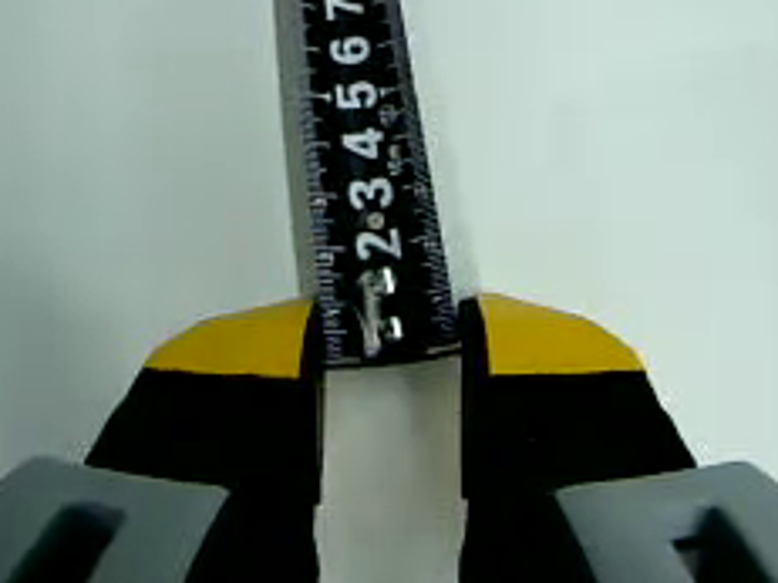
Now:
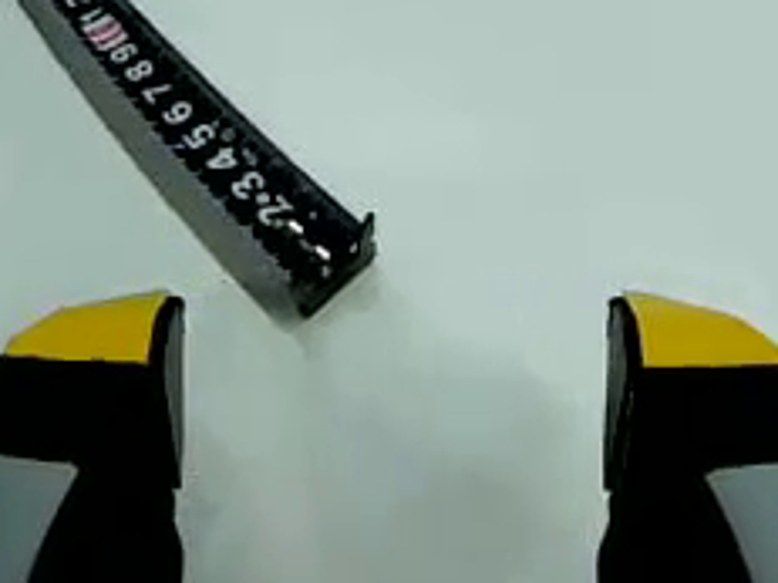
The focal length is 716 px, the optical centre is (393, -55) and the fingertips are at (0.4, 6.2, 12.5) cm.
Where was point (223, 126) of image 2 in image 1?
[390, 101]
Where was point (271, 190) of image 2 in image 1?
[390, 216]
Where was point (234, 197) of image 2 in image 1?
[345, 200]
